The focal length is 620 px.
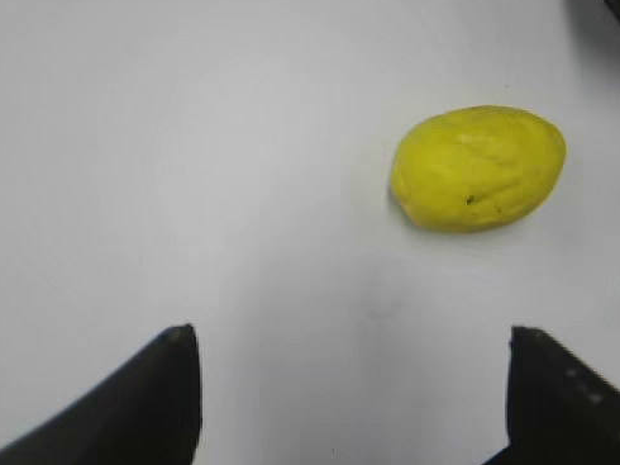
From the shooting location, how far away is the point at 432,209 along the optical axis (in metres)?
0.279

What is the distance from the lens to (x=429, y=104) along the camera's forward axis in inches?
13.06

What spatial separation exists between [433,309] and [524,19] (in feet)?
0.548

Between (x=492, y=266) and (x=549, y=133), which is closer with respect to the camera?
(x=549, y=133)

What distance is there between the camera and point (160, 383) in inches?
3.93

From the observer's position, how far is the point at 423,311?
0.325 m

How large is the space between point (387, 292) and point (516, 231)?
0.251ft

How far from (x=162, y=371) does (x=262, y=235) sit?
22.8 centimetres

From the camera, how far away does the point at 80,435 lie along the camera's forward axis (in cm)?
8.3

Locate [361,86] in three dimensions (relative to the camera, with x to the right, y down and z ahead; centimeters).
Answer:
(2.8, -7.9, 33.3)

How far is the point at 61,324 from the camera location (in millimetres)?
326

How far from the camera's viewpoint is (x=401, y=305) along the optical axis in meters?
0.325

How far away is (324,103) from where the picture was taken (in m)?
0.332

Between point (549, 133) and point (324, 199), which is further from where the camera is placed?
point (324, 199)

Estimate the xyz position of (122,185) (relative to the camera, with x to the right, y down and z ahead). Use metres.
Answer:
(-0.098, -0.025, 0.330)

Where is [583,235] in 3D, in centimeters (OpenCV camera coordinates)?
(14.6, 0.1, 32.6)

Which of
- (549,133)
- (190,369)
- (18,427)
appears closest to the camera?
(190,369)

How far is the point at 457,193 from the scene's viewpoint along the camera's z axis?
270 millimetres

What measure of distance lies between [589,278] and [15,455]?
0.307 meters

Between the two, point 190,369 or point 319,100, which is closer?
point 190,369

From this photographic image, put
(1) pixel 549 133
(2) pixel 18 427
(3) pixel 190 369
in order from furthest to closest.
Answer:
1. (2) pixel 18 427
2. (1) pixel 549 133
3. (3) pixel 190 369

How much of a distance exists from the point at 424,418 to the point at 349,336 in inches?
2.22

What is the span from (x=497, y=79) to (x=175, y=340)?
27.4 cm
